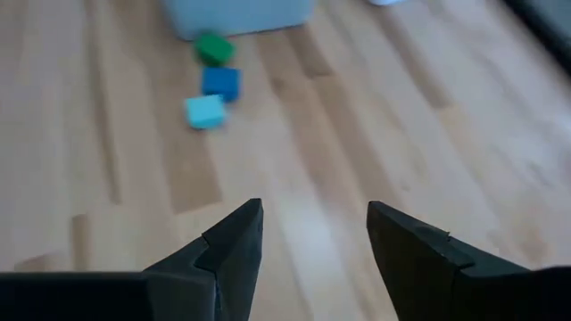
**Question:** Please estimate the fingertips' distance from the larger bin located at (236,15).
**Answer:** Around 30.2 cm

